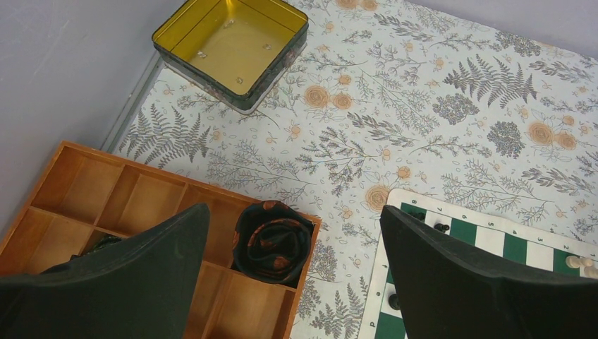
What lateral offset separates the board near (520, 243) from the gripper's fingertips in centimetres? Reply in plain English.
Just about 30.9 cm to the right.

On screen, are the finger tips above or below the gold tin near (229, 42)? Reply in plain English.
The finger tips appear below the gold tin near (229, 42) in the 2D image.

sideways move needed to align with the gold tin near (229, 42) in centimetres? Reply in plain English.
It comes to 11.4 cm to the left.

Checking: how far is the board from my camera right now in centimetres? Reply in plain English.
The board sits about 41.9 cm away.

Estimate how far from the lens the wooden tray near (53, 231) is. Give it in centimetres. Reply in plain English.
Maybe 38.6 cm.

